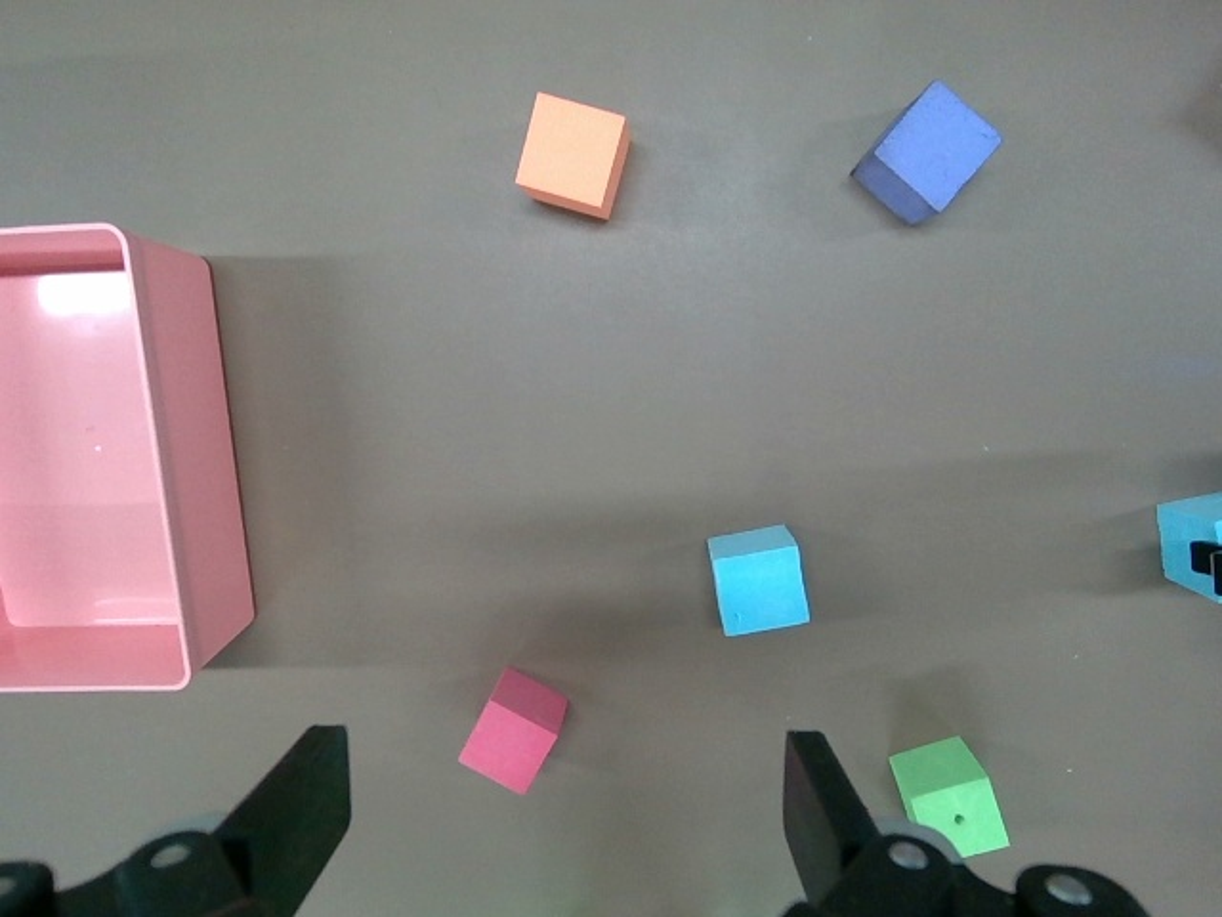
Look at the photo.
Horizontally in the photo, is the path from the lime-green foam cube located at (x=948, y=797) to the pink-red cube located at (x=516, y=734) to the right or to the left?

left

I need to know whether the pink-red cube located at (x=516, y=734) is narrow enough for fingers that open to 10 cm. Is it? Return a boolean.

True

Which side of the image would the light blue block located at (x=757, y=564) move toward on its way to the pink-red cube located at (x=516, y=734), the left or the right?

left

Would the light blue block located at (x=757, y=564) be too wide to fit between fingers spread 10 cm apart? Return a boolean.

False

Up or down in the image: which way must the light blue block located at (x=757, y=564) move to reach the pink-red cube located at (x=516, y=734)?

down

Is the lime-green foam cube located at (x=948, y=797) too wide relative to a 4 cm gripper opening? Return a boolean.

True

